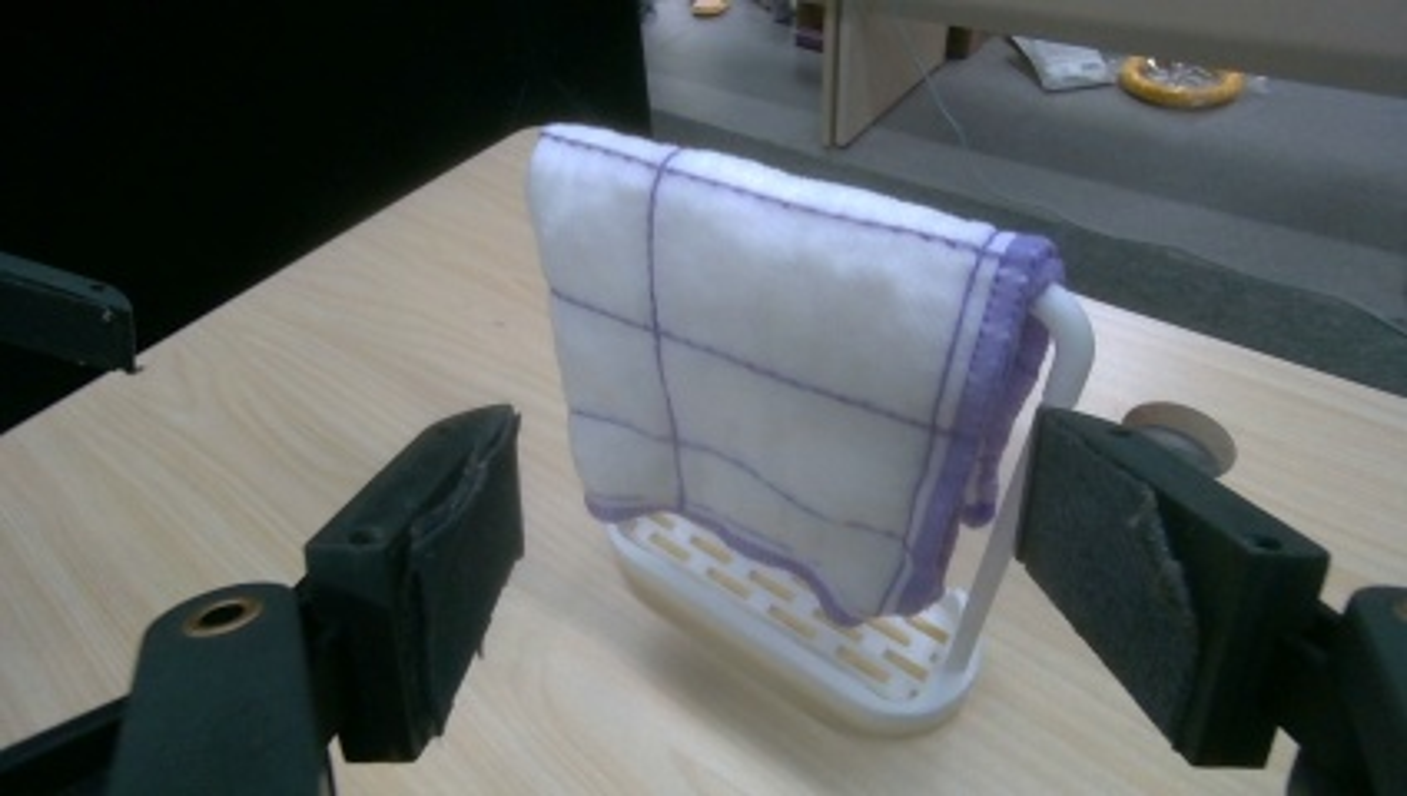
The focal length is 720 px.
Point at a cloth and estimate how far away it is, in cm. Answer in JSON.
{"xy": [798, 333], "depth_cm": 17.0}
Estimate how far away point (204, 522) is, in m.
0.369
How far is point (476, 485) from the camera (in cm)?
7.8
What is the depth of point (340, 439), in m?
0.399
